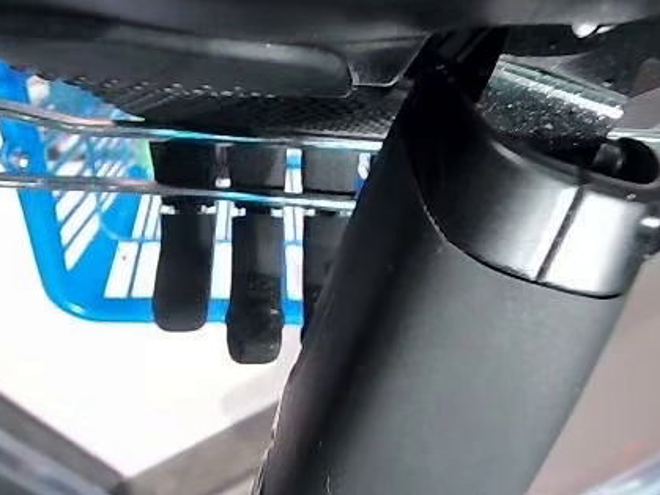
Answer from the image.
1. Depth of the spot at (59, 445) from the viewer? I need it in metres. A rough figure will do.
0.94
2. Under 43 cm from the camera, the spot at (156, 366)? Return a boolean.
False
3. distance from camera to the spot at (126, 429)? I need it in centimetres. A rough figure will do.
105
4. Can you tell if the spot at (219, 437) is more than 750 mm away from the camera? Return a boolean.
True
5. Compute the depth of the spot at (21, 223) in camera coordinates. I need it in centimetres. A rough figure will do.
71
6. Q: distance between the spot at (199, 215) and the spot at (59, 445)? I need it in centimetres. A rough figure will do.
99
